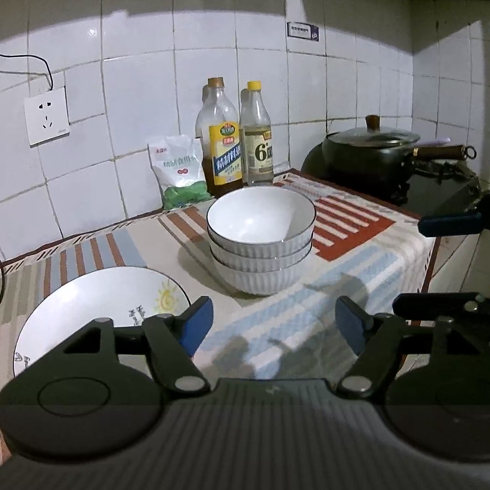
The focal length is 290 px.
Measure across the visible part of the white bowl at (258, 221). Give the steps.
True span ~ 11.7 cm
Edges: (207, 221), (314, 221)
Span in pixels = 314 - 207 = 107 px
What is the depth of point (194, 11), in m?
0.452
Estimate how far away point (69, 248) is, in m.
0.438
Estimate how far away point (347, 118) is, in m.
0.858
